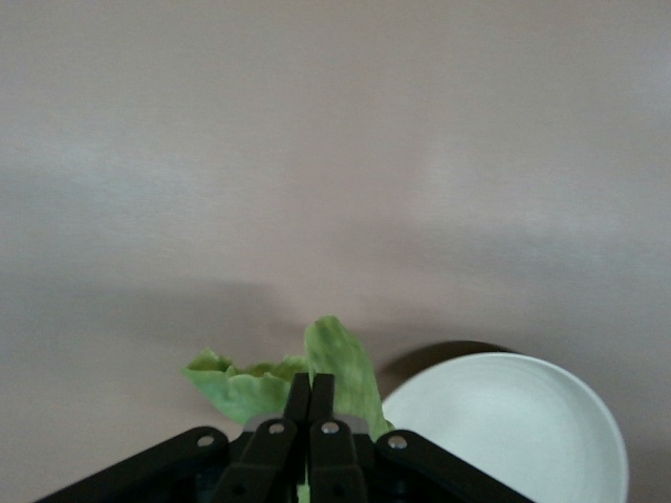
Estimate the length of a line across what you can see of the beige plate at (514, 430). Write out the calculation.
Physical span ≈ 16.6 cm
Edge pixels: (427, 370), (628, 478)
Apparent span = √((628 - 427)² + (478 - 370)²) = 228 px
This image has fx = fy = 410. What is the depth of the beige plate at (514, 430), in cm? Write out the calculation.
Distance from the camera = focal length × physical span / apparent span = 410 × 16.6 / 228 = 29.9 cm
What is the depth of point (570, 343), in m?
0.301
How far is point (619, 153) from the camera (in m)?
0.289
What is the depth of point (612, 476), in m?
0.291
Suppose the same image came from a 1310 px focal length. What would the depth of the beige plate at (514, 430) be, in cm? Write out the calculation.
Distance from the camera = focal length × physical span / apparent span = 1310 × 16.6 / 228 = 95.4 cm
